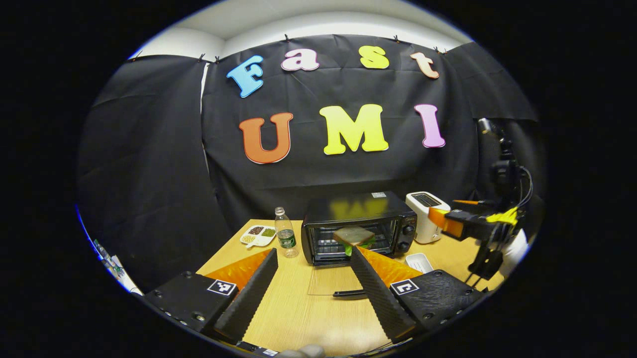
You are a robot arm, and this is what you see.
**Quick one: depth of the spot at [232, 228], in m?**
0.906

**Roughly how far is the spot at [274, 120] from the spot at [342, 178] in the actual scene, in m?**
0.499

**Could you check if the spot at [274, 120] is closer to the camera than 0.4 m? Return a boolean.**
False

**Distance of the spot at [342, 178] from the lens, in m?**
0.802

